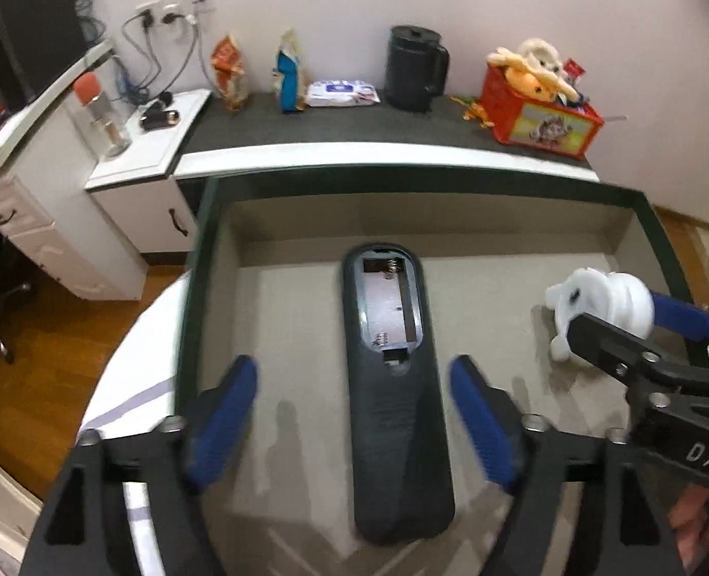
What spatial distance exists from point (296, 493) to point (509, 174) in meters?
0.190

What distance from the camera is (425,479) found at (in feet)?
0.383

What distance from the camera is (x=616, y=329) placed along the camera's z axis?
91mm

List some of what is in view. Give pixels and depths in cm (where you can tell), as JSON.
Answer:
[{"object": "dark remote", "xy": [399, 401], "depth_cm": 13.1}, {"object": "shallow box", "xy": [656, 226]}]

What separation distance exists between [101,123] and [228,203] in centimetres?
79.2

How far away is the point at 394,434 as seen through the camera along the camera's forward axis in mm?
125

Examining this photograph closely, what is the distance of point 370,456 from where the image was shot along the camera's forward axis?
0.121m

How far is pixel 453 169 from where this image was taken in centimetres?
14.2

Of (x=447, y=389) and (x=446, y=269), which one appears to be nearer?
(x=447, y=389)

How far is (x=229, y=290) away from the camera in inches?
6.01

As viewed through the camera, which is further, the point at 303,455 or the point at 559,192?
the point at 559,192

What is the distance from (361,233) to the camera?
171 millimetres

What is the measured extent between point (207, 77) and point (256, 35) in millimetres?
207

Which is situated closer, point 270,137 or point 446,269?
point 446,269

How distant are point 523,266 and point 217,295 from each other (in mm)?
175

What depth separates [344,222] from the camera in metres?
0.164

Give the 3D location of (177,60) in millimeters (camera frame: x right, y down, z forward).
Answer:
(-521, -663, 637)

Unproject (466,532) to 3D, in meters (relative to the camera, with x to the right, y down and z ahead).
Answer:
(0.054, 0.120, 0.113)
